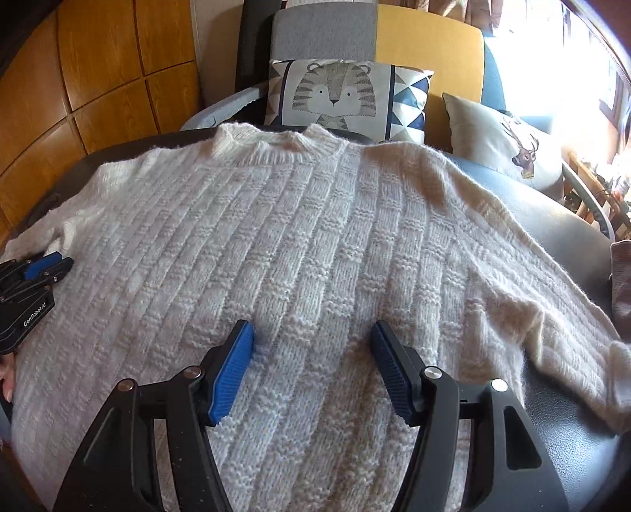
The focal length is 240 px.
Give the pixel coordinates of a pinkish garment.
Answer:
(623, 284)

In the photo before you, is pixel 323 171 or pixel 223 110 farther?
pixel 223 110

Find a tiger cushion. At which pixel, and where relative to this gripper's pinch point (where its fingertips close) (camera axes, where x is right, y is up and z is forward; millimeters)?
(335, 95), offset (69, 522, 445)

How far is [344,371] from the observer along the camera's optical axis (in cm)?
10.0

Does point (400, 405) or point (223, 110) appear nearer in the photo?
point (400, 405)

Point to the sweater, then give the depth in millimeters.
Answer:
(316, 221), 162 millimeters

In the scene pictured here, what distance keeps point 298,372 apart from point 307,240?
0.264 ft

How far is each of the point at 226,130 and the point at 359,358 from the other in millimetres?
261

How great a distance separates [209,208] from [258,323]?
0.357ft

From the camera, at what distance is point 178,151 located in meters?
0.256

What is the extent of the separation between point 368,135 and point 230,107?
397 mm

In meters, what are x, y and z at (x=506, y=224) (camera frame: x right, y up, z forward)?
(0.164, 0.033, 0.153)

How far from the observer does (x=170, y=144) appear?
33.7cm

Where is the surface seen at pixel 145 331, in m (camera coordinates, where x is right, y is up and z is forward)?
(-0.097, -0.039, 0.113)

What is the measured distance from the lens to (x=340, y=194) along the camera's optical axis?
180 millimetres

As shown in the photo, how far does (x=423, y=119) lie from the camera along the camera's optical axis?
57.6 centimetres

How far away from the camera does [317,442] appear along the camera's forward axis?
0.080m

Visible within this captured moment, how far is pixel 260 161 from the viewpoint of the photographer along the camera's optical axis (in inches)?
8.47

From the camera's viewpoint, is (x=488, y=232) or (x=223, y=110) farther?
(x=223, y=110)

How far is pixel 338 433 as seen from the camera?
8.2 cm

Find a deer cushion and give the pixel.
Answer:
(509, 146)
